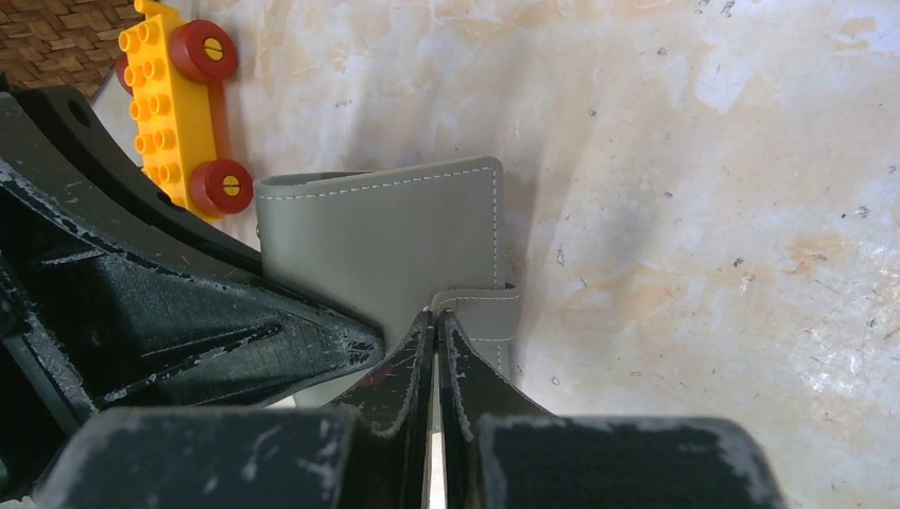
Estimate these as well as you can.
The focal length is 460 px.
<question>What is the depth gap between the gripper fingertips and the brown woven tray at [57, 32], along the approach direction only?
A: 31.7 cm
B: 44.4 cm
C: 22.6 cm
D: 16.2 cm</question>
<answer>D: 16.2 cm</answer>
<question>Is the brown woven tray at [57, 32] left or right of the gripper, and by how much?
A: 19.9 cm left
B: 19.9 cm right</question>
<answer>A: 19.9 cm left</answer>
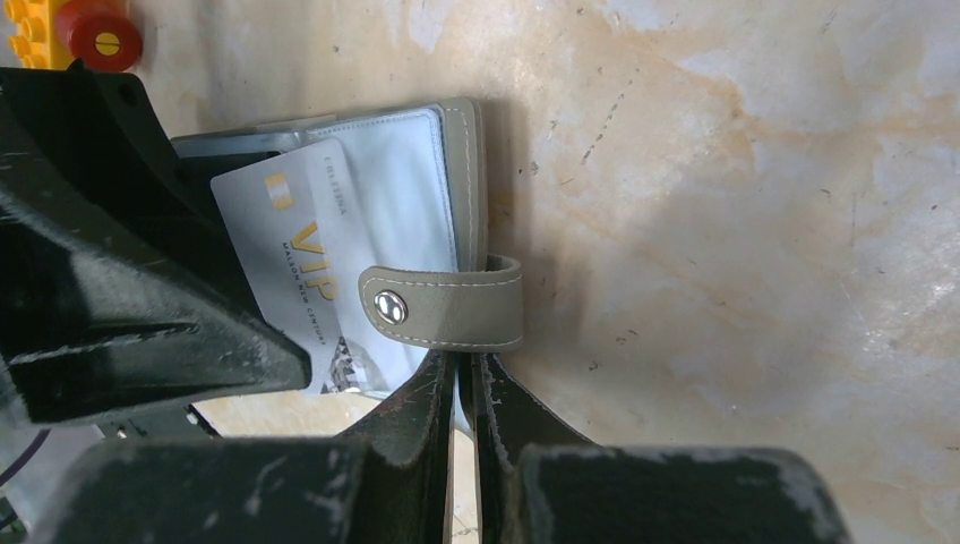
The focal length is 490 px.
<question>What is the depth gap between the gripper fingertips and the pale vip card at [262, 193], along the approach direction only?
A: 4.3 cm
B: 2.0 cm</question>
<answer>A: 4.3 cm</answer>
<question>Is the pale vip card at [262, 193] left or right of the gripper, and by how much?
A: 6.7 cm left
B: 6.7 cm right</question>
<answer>A: 6.7 cm left</answer>
